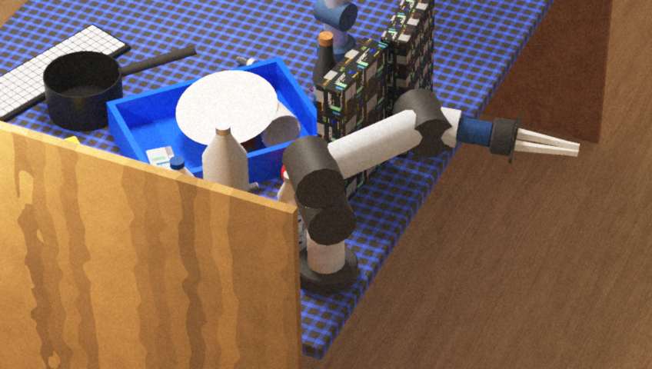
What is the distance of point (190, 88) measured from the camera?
14.069ft

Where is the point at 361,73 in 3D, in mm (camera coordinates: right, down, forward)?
(71, -221, 3973)

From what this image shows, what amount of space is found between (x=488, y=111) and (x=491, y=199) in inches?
14.43

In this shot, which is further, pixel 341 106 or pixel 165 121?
pixel 165 121

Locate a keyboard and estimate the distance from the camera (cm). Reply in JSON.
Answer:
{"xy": [29, 74], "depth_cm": 445.5}

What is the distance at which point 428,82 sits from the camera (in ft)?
14.08

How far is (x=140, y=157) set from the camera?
162.53 inches

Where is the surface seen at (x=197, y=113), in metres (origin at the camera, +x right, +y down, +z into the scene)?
(-0.274, -0.151, 4.259)

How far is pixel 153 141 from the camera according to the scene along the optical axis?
168.68 inches

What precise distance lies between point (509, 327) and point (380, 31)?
865 millimetres

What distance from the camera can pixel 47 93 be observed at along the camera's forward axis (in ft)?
14.12

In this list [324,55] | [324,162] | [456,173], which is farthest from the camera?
[456,173]

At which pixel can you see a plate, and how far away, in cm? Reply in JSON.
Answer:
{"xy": [227, 103], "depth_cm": 426.9}

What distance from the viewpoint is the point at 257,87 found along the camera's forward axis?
4.28m

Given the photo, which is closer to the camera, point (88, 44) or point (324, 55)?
point (324, 55)

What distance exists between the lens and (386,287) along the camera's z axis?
5082 mm

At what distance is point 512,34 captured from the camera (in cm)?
456.9

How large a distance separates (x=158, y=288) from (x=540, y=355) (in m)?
1.47

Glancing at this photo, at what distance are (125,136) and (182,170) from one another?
0.26m
